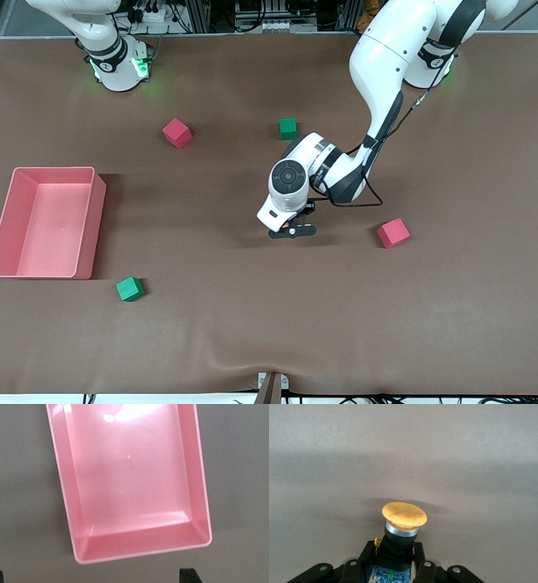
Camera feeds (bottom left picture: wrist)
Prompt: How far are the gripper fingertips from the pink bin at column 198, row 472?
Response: Approximately 39.1 centimetres

